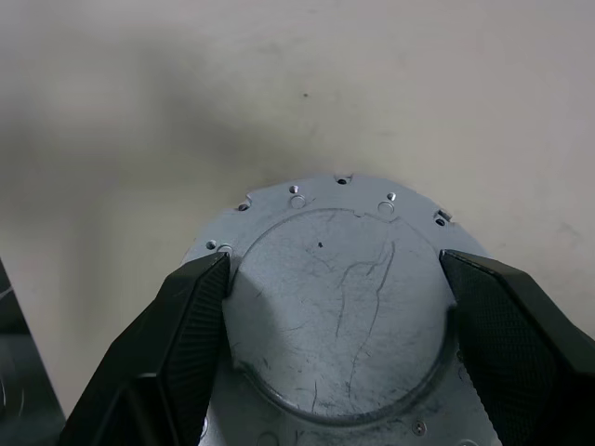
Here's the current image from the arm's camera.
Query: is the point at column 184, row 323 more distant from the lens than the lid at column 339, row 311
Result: no
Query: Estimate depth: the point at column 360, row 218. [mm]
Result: 104 millimetres
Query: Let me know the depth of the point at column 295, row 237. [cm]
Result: 10.1 centimetres
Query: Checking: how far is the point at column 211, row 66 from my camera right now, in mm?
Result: 197 millimetres
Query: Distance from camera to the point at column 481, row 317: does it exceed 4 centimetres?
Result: yes
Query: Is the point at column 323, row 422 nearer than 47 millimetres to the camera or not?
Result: no
